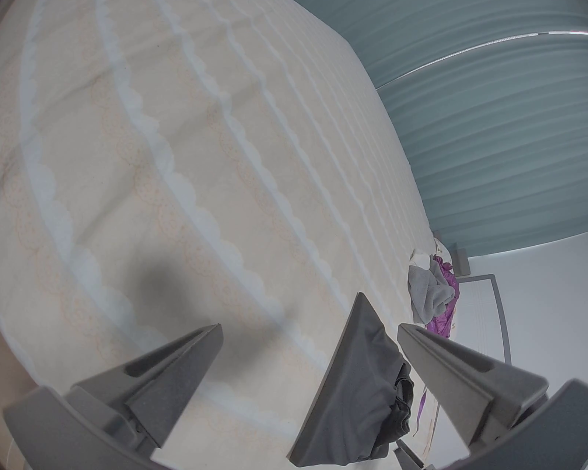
Find the depth of the spot at pixel 390,225.
Options: 42.6 centimeters | 25.7 centimeters
Answer: 42.6 centimeters
What's the depth to the spot at pixel 213,306?
Options: 87.0 centimeters | 44.9 centimeters | 12.0 centimeters | 23.2 centimeters
Answer: 12.0 centimeters
From the camera, how far is the spot at pixel 164,156?
Options: 7.6 centimeters | 11.2 centimeters
Answer: 11.2 centimeters
From the camera's point of view, is the spot at pixel 403,145 or the spot at pixel 246,365 farther away?
Options: the spot at pixel 246,365 | the spot at pixel 403,145
Answer: the spot at pixel 403,145
When you look at this picture and think about how far things are from the camera, which would you say is nearer, the spot at pixel 357,169 or the spot at pixel 450,128?
Options: the spot at pixel 357,169 | the spot at pixel 450,128
Answer: the spot at pixel 357,169
Estimate, in the real 3D scene, the distance from the spot at pixel 450,128 to the spot at pixel 164,156.
Options: 80.0 centimeters | 165.9 centimeters | 238.8 centimeters | 115.2 centimeters
Answer: 165.9 centimeters
distance from the spot at pixel 246,365 to the spot at pixel 213,306?
Options: 5.2 centimeters | 3.0 centimeters
Answer: 5.2 centimeters
